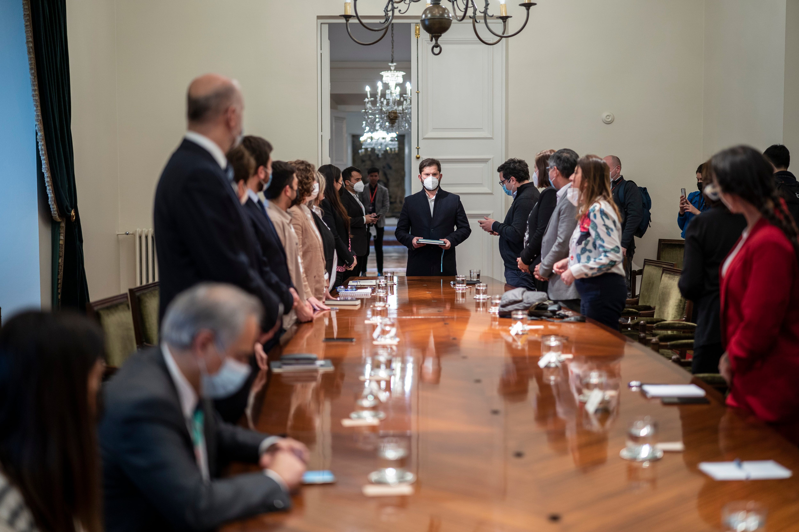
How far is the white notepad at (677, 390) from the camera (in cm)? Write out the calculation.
Edge pixels: (642, 390), (704, 390)
Real span ≈ 18.7 cm
Span in pixels = 704 - 642 = 62 px
Focal length ≈ 690 px
Distance = focal length × real span / span in pixels = 690 × 18.7 / 62 = 208.1 cm
